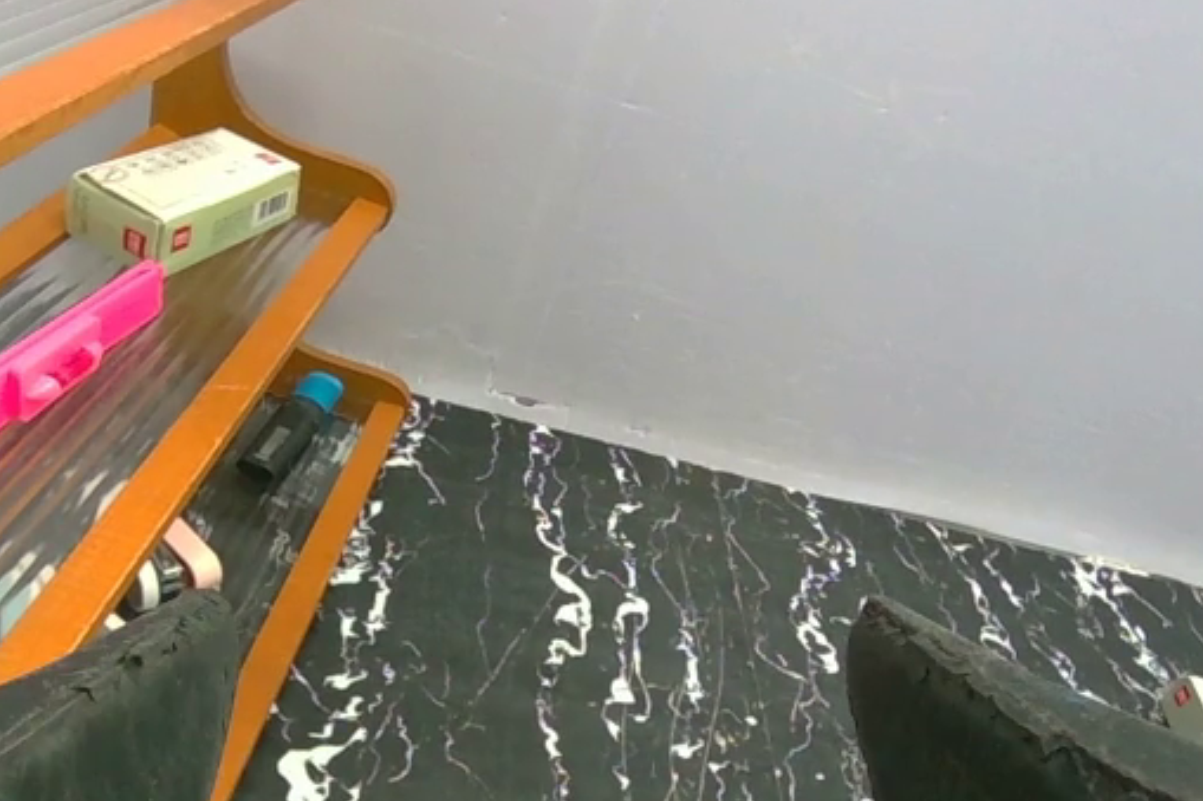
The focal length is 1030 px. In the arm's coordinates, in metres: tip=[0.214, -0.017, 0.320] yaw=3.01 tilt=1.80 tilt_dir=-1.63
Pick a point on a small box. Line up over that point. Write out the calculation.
Small box: at (166, 204)
Where the gripper would land: below the picture
Gap right in the picture: about -0.146 m
Gap up in the picture: about 0.345 m
Picture right, in the arm's axes = (cos(yaw), sin(yaw)) = (cos(3.01), sin(3.01)) = (-0.991, 0.131)
Picture up, in the arm's axes = (-sin(yaw), cos(yaw)) = (-0.131, -0.991)
Move = gap right * picture right + gap up * picture up = -0.146 * (-0.991, 0.131) + 0.345 * (-0.131, -0.991) = (0.099, -0.361) m
Target = tip + move = (0.214, -0.017) + (0.099, -0.361) = (0.313, -0.378) m
Length of the move = sqrt(0.099^2 + (-0.361)^2) = 0.374 m
Lined up to begin with (within 0.02 m)? 0.374 >= 0.02, so no
